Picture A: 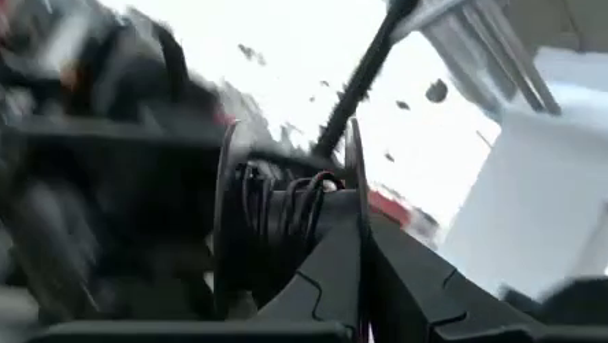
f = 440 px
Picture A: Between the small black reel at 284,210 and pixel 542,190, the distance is 3.48 m.
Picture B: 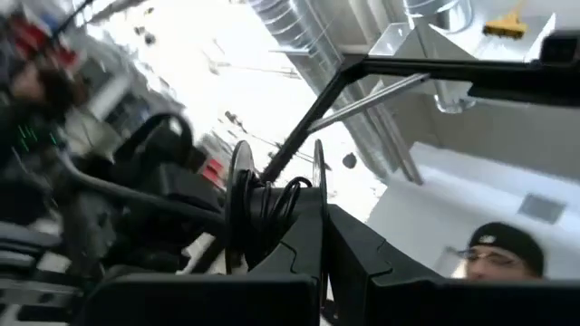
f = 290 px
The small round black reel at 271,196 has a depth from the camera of 0.13 m.
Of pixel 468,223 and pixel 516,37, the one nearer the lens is pixel 516,37.
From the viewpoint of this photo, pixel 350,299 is 0.07 m away.
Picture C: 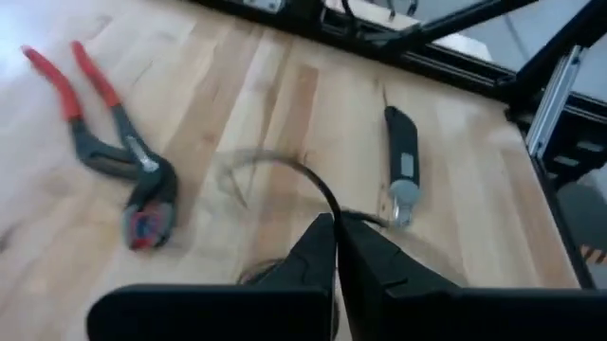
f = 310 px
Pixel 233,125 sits 0.33 m from the camera.
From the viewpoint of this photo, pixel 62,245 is 0.23 m away.
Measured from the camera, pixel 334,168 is 0.33 m away.
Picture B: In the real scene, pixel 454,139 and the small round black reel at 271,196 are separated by 3.59 m, point to point.
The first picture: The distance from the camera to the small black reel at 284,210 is 0.12 m.
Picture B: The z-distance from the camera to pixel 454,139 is 3.21 m.
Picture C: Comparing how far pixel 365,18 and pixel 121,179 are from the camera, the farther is pixel 365,18.
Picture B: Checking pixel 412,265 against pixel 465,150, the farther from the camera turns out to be pixel 465,150.
